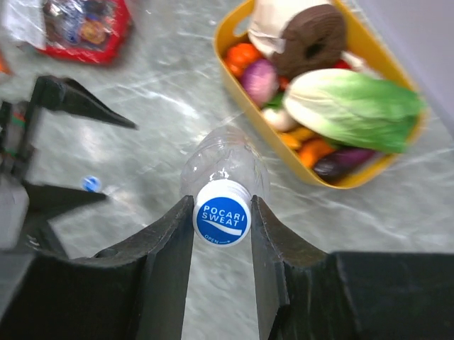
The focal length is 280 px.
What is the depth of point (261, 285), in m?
0.09
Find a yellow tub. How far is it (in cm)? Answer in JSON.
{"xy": [363, 44], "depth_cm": 42.6}
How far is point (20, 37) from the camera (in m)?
0.46
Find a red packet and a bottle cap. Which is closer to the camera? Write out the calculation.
Red packet: pixel (87, 31), depth ≈ 47.3 cm
Bottle cap: pixel (221, 216), depth ≈ 13.2 cm
Compare the depths: 13.2 < 47.3
Closer to the camera: bottle cap
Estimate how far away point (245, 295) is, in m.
0.47
